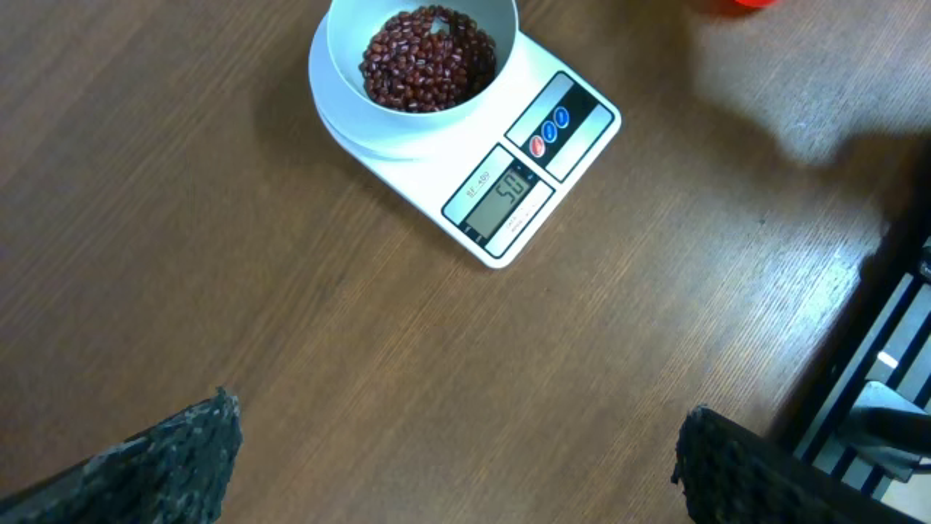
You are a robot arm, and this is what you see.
fingertips to the scale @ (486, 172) along approach axis - 266 millimetres.
fingertips to the display @ (502, 198) along approach axis - 258 millimetres.
required lateral move for the display @ (502, 198) - Right.
the scale left-right offset from the gripper axis - 15 millimetres to the right.
